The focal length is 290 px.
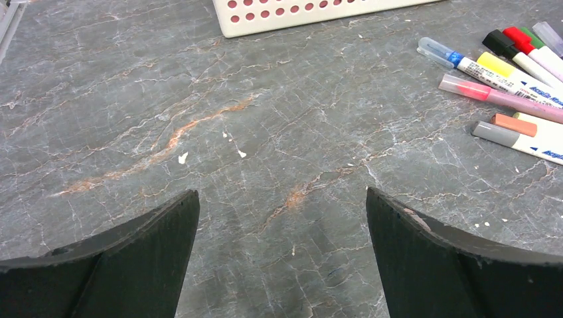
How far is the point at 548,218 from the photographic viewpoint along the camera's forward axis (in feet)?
0.654

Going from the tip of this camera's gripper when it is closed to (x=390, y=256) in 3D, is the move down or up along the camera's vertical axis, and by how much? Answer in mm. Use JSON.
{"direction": "down", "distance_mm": 21}

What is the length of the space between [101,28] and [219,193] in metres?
0.247

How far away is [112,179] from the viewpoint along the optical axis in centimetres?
22.1

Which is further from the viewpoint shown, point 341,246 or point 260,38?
point 260,38

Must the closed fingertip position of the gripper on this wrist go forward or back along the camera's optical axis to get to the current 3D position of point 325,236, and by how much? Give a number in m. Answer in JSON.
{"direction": "forward", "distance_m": 0.047}

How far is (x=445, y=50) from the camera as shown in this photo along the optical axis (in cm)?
27.0

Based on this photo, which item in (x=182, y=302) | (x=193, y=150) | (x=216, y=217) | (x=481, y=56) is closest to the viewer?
(x=182, y=302)

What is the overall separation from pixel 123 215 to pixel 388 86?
24.4 cm

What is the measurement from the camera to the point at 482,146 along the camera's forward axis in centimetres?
22.9

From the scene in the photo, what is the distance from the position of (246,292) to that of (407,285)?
0.372 ft

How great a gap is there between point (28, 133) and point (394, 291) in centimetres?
30.4

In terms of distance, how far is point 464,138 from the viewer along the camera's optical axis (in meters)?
0.233

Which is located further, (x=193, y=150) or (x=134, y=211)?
(x=193, y=150)

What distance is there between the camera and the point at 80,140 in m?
0.239

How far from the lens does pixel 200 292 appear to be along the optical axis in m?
0.181

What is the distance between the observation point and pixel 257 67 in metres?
0.276

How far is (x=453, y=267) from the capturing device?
72mm

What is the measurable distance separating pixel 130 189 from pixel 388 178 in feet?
0.641

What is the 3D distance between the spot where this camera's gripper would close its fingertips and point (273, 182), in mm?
68

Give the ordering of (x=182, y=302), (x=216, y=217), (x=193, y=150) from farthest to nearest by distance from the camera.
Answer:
(x=193, y=150) > (x=216, y=217) > (x=182, y=302)

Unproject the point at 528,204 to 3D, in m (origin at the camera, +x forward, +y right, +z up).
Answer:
(0.205, 0.175, -0.032)

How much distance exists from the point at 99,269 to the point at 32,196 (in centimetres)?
20.8

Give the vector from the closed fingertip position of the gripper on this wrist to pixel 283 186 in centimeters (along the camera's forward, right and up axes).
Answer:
(6.6, 0.0, -0.1)

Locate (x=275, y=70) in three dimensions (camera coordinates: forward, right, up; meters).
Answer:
(0.274, -0.010, 0.085)

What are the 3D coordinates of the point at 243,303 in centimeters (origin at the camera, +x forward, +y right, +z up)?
(17.8, -2.6, -9.0)

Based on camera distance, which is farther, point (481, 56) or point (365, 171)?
point (481, 56)
